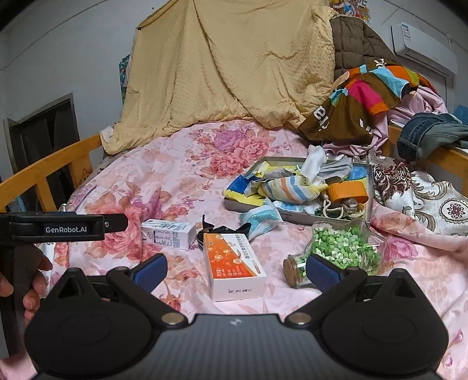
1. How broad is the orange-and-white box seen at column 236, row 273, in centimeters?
7.7cm
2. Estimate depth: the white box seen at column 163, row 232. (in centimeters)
39.7cm
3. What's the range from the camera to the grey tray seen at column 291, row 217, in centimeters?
44.7cm
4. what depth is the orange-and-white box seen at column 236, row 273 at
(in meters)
0.283m
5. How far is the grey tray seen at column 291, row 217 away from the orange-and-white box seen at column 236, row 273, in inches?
8.3in
